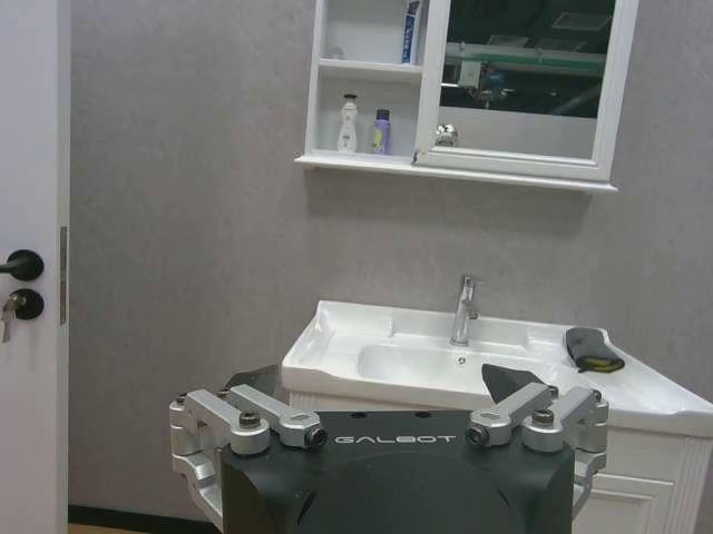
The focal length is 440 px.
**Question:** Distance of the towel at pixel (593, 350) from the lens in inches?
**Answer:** 40.5 inches

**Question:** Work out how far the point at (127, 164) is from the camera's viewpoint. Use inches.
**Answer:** 48.0 inches

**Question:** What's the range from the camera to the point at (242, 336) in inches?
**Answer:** 50.0 inches

